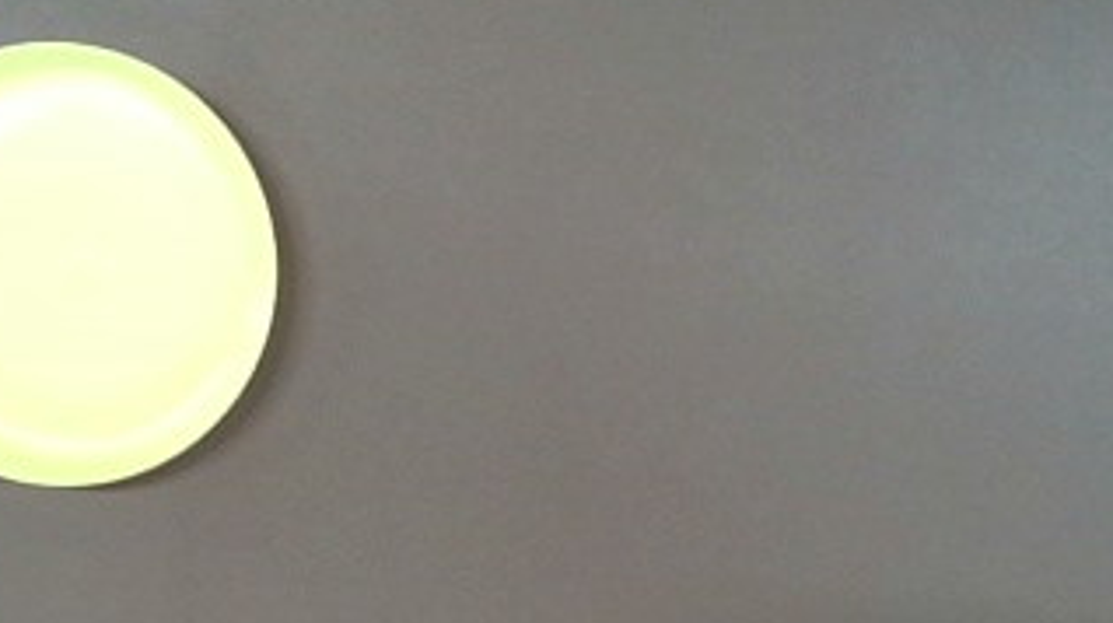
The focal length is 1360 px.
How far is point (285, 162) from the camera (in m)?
0.58
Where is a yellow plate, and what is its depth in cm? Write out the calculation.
Pixel: (57, 253)
Opposite edges: (57, 43), (57, 484)
Apparent span = 484 − 43 = 441 px
Actual span ≈ 18.5 cm
Distance from the camera = focal length × actual span ÷ apparent span = 1360 × 18.5 ÷ 441 = 57.1 cm
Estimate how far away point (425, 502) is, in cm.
58.7
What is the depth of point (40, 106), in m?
0.57
